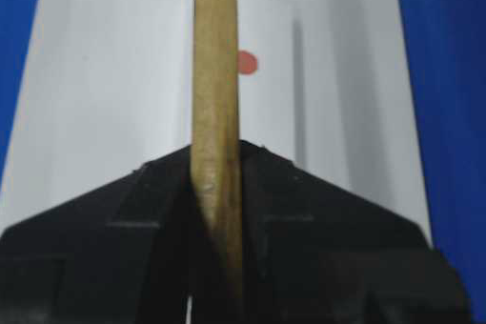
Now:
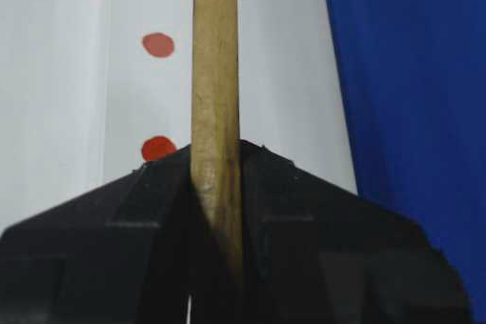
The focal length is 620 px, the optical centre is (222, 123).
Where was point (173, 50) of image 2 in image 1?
[257, 67]
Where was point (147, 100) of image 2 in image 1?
hidden
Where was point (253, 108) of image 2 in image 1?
[327, 126]
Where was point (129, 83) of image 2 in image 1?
hidden
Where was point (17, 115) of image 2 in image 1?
[101, 117]
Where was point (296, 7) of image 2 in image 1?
[371, 29]
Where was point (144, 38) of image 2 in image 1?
hidden
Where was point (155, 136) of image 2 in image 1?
hidden
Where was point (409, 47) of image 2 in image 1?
[480, 76]
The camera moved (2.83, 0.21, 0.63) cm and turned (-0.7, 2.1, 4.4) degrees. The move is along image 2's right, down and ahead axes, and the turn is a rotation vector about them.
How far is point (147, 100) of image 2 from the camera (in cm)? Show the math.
In image 1: hidden, so can't triangulate
Estimated depth ~ 31.0 cm
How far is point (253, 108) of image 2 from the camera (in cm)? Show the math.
In image 1: (327, 126)
Lens distortion: small
Without the rotation = (327, 126) rotated by (0.7, -2.1, -4.4) degrees = (303, 111)
Disparity in x = 303 - 253 = 50 px
Pixels from centre = 303 - 222 = 81 px
Depth = (focal length * move right - pixels from centre * move ahead) / disparity = (620 * 2.83 - 81 * 0.63) / 50 = (1754.6 - 51.03) / 50 = 1703.57 / 50 = 34.1 cm
